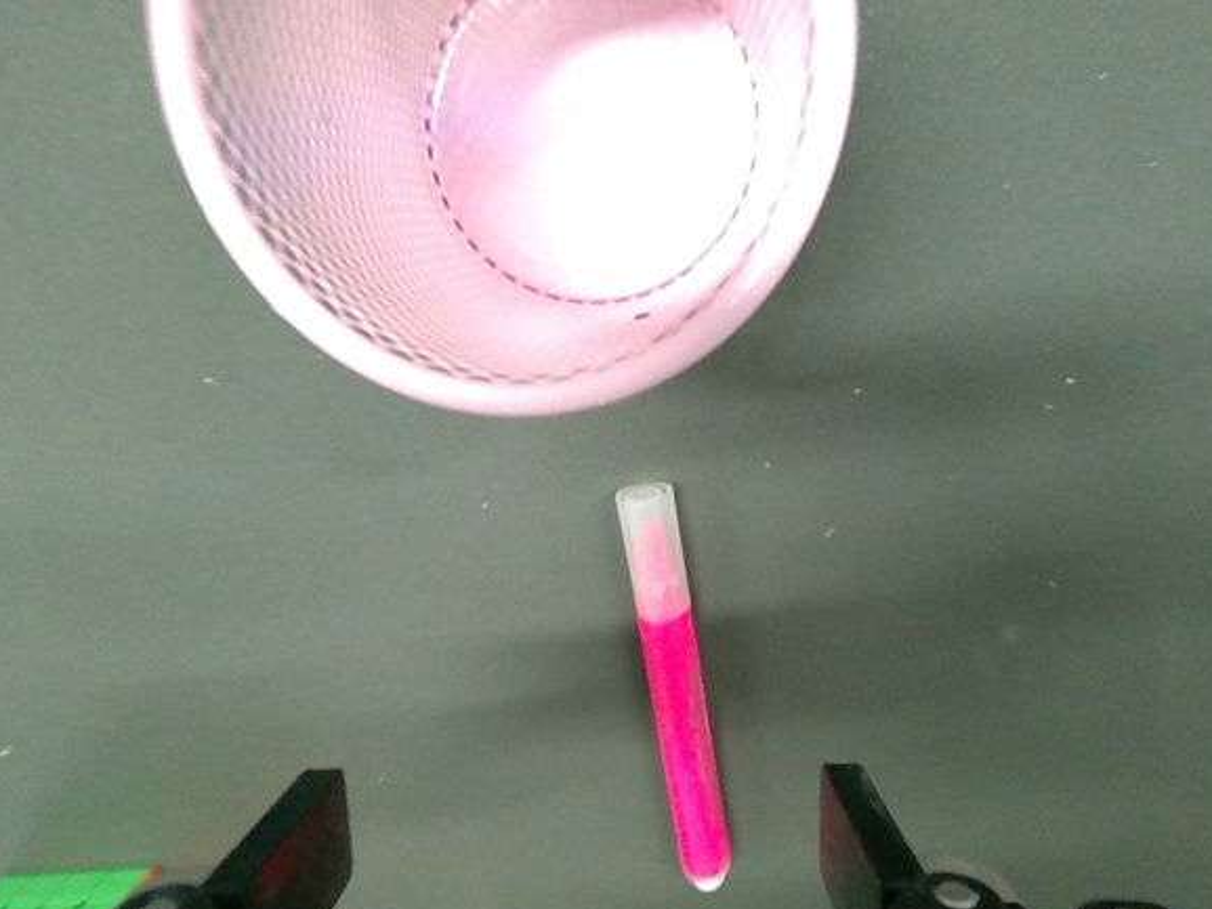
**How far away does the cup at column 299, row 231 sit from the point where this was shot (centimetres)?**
about 12 centimetres

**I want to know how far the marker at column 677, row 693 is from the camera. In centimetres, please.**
about 23 centimetres

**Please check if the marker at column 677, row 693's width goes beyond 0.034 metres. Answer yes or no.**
no

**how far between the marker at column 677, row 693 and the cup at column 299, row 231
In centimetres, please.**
about 16 centimetres

